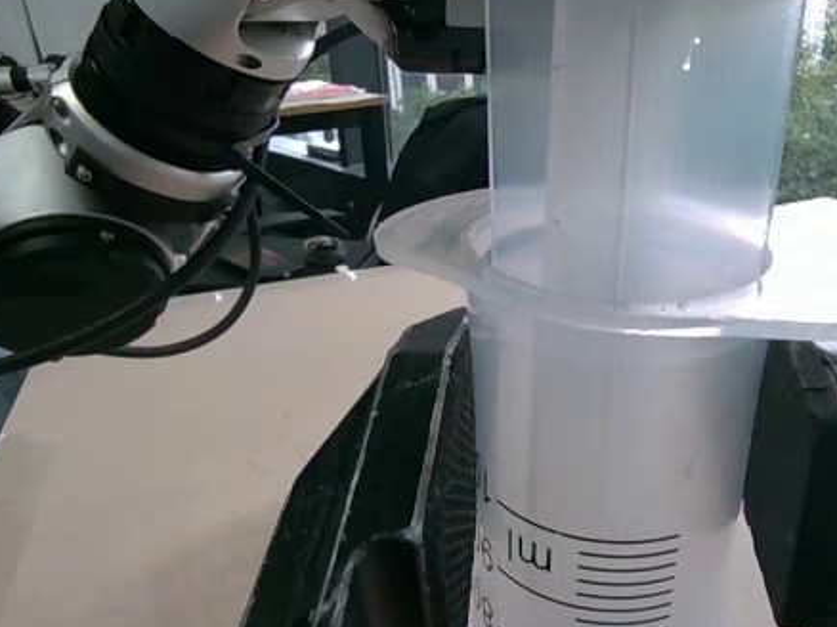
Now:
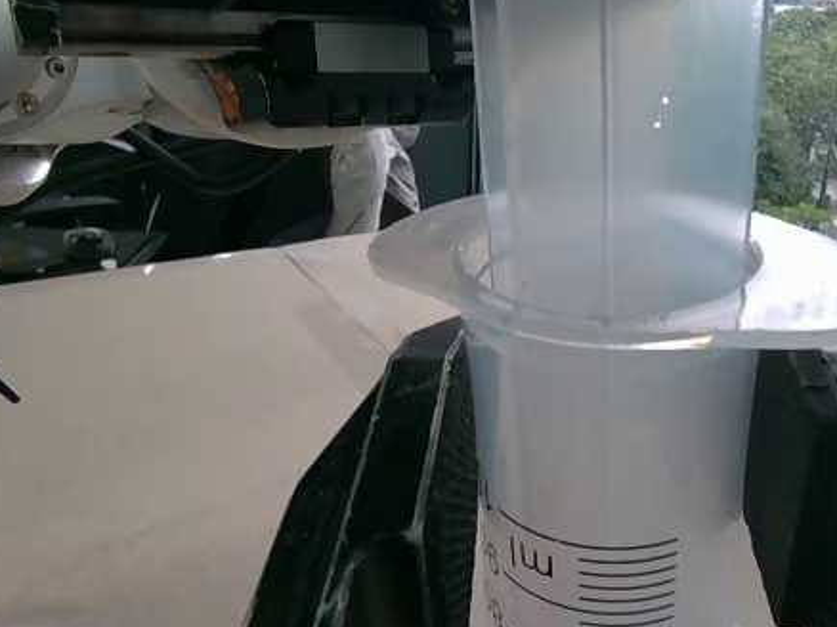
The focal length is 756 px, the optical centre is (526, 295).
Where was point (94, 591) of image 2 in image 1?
hidden
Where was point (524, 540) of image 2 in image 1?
moved
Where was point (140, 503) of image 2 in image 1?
hidden
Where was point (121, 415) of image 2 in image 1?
hidden
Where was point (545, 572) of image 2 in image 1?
moved
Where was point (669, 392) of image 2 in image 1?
moved
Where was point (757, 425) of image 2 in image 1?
on the gripper
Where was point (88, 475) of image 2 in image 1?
hidden
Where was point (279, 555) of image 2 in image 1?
on the gripper
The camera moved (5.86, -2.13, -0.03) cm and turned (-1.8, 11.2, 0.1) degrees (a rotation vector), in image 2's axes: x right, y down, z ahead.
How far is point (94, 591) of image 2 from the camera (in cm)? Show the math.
In image 1: hidden, so can't triangulate
Depth by eye ≈ 28.6 cm
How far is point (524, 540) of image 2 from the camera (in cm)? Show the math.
In image 1: it moved, so can't triangulate
Depth by eye ≈ 8.4 cm
